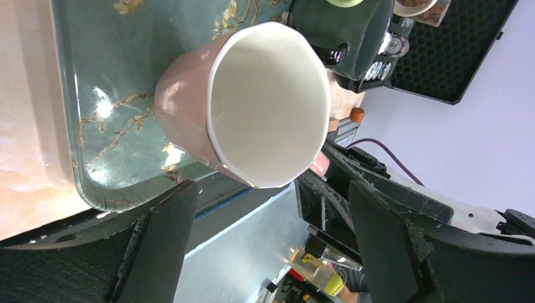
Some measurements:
In the photo, the mug at (242, 95) is found to the left of the gripper.
In the photo, the tray at (121, 38) is found to the left of the gripper.
The tray at (121, 38) lies ahead of the gripper tips, along the gripper axis, by 8 cm.
The axial distance from the jaws to the mug at (242, 95) is 8 cm.
